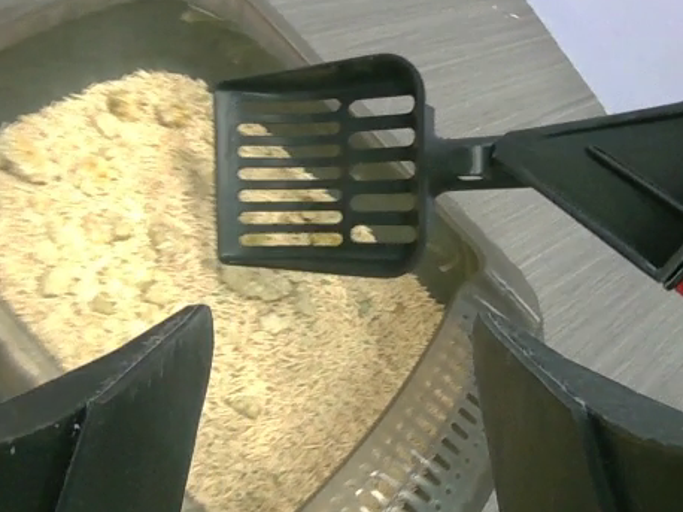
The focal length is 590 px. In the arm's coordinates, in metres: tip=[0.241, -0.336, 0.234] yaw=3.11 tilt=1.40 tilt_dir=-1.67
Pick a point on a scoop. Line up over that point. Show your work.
Scoop: pixel (321, 166)
Where the gripper would land: (202, 451)
Gap right in the picture ≈ 0.022 m
Gap up in the picture ≈ 0.116 m
Picture right, in the arm's axes = (cos(yaw), sin(yaw)) = (cos(3.11), sin(3.11)) = (-1.000, 0.032)
Picture up, in the arm's axes = (-sin(yaw), cos(yaw)) = (-0.032, -1.000)
Move = gap right × picture right + gap up × picture up = 0.022 × (-1.000, 0.032) + 0.116 × (-0.032, -1.000) = (-0.026, -0.115) m
Target = tip + move = (0.241, -0.336) + (-0.026, -0.115) = (0.215, -0.451) m
Distance to move = √((-0.026)² + (-0.115)²) = 0.118 m
Lined up to begin with (within 0.02 m)? 0.118 ≥ 0.02, so no
